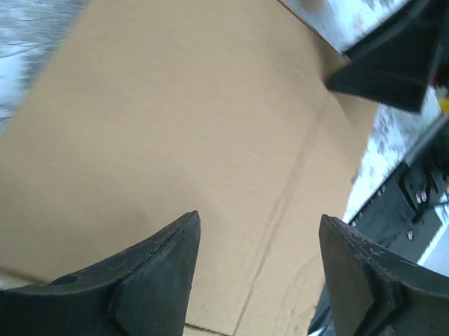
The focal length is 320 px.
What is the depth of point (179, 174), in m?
0.218
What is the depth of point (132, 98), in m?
0.205
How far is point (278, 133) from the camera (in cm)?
25.6
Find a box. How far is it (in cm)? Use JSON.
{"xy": [180, 117], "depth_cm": 22.0}
